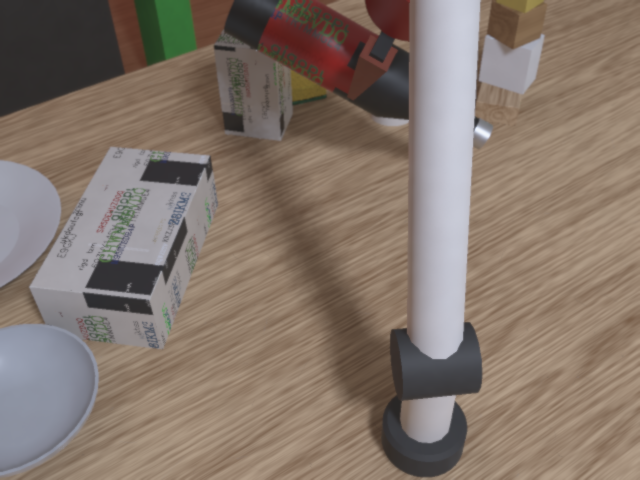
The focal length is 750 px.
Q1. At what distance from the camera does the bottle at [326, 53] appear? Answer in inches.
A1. 30.1

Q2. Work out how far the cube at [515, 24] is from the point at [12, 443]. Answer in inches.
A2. 28.8

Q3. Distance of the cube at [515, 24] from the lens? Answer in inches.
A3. 36.5

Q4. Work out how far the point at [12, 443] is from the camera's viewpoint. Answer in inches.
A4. 26.3

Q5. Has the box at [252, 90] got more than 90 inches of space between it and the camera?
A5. no

